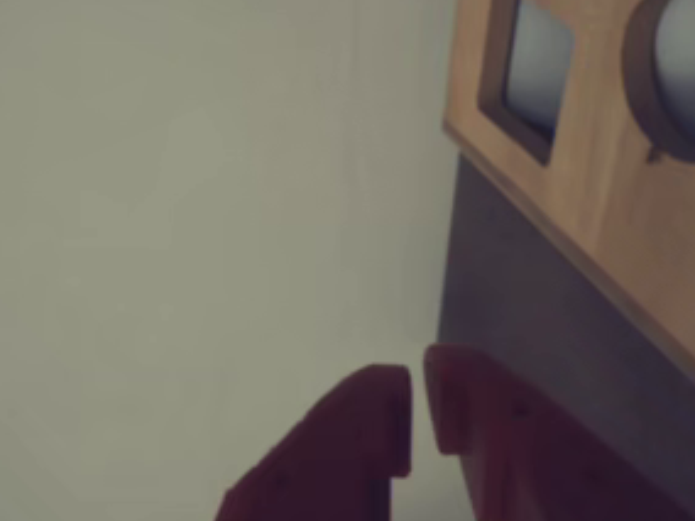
am i right that the spot at pixel <50, 443> is further from camera than the box near <676, 15>
yes
What's the depth of the spot at pixel <297, 204> in this frame (centimeters)? Answer in a sentence.
The spot at pixel <297, 204> appears at a camera distance of 68.8 centimeters.
Where along the depth axis is the spot at pixel <199, 421>, counting from the camera (centimeters)? Answer in a sentence.
The camera depth at the spot at pixel <199, 421> is 73.2 centimeters.
what is distance of the spot at pixel <3, 299> to the camera
Use centimeters. Answer in a sentence.
Along the camera's viewing axis, the spot at pixel <3, 299> is 68.3 centimeters out.
